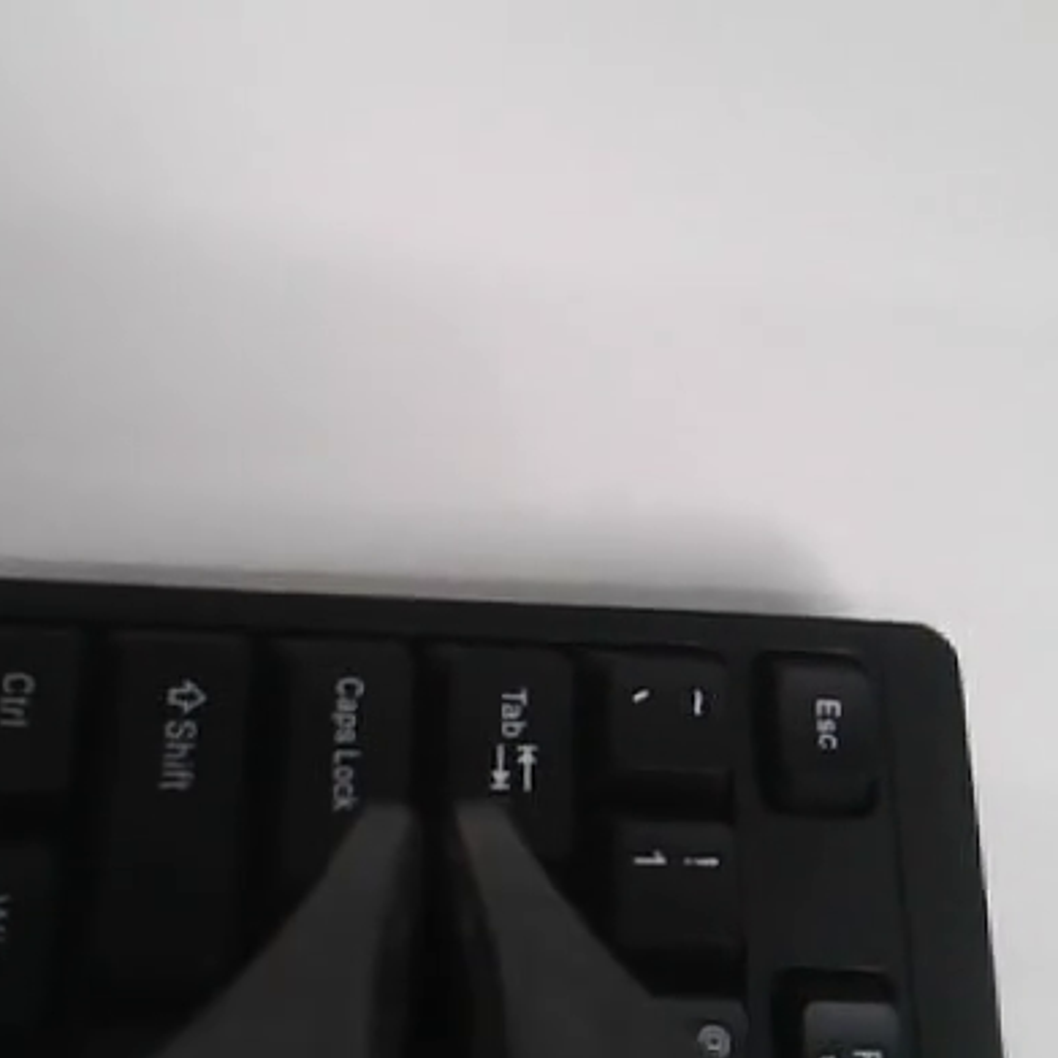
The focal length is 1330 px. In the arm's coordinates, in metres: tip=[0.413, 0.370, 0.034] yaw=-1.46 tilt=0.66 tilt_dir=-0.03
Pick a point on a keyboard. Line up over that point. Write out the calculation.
Keyboard: at (55, 801)
Where the gripper would land: (374, 981)
Error right in the picture ≈ -0.037 m
Error up in the picture ≈ 0.018 m
Picture right, in the arm's axes = (cos(yaw), sin(yaw)) = (cos(-1.46), sin(-1.46)) = (0.111, -0.994)
Picture up, in the arm's axes = (-sin(yaw), cos(yaw)) = (0.994, 0.111)
Move = error right × picture right + error up × picture up = -0.037 × (0.111, -0.994) + 0.018 × (0.994, 0.111) = (0.014, 0.039) m
New position = tip + move = (0.413, 0.370) + (0.014, 0.039) = (0.427, 0.409) m
Length of the move = √(0.014² + 0.039²) = 0.041 m
Lined up before the move (within 0.02 m)? 0.041 ≥ 0.02, so no
